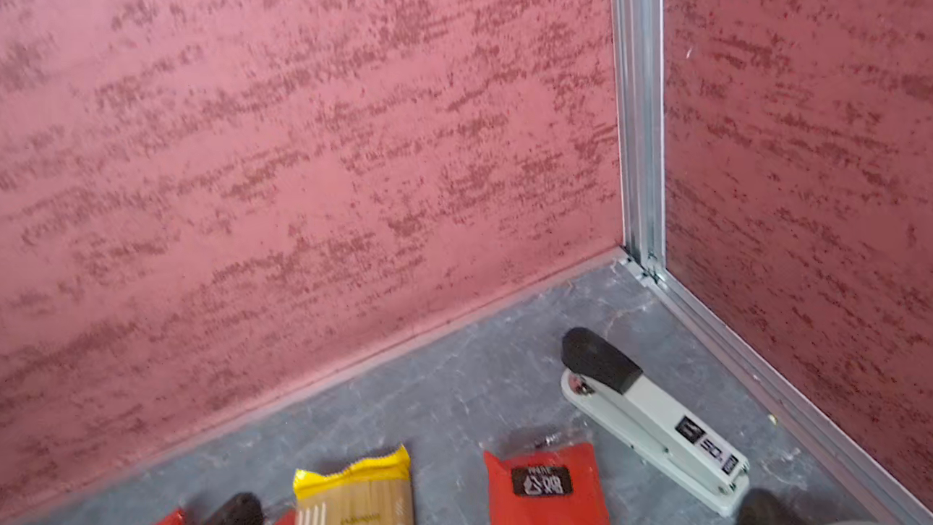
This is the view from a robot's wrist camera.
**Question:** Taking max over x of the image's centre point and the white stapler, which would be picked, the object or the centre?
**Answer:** The object

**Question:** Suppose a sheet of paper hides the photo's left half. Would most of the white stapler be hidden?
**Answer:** No

